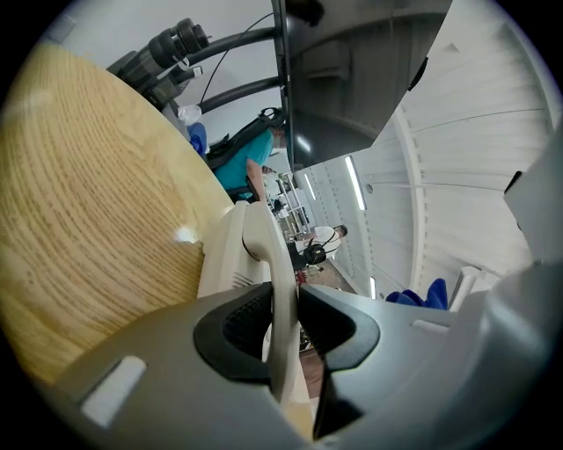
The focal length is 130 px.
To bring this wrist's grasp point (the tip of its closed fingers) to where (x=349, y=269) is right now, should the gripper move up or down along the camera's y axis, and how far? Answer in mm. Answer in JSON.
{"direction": "down", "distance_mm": 1968}

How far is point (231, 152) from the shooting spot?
83.0cm

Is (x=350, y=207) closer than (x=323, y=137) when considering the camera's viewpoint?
No

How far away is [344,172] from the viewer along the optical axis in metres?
3.32

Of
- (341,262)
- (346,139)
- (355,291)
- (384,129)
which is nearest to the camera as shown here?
(346,139)

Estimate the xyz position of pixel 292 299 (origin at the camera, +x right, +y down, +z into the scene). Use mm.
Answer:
(7, 60, 92)

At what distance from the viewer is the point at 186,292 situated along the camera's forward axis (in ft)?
0.32

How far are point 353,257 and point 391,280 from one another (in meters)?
1.93

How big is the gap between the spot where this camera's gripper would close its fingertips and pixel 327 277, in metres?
6.11

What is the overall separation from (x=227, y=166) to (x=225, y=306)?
1006 millimetres

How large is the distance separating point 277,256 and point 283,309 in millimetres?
41

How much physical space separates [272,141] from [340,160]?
3.06 metres

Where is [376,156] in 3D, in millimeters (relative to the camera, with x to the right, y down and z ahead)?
(1769, -1204, 2059)

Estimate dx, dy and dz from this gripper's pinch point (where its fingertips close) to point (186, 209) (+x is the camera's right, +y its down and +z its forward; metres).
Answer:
(-0.129, -0.067, 0.035)

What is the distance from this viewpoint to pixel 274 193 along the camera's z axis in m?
2.70

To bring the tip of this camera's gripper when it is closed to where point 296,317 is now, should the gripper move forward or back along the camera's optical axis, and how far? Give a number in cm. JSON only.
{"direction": "back", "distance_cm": 2.2}

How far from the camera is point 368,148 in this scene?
7.113 feet

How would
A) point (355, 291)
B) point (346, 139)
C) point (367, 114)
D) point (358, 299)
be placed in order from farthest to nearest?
point (355, 291) → point (346, 139) → point (367, 114) → point (358, 299)

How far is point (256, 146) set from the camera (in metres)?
0.82

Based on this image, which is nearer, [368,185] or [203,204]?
[203,204]

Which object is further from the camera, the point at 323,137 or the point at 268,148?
the point at 268,148

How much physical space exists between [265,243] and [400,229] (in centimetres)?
310.5

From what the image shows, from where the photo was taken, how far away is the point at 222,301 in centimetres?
6.6

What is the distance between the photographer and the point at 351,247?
454.1cm

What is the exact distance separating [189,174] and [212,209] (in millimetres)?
70

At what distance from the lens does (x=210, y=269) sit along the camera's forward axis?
10.8cm

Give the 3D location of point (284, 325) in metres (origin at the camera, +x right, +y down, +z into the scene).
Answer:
(0.001, 0.077, 0.082)
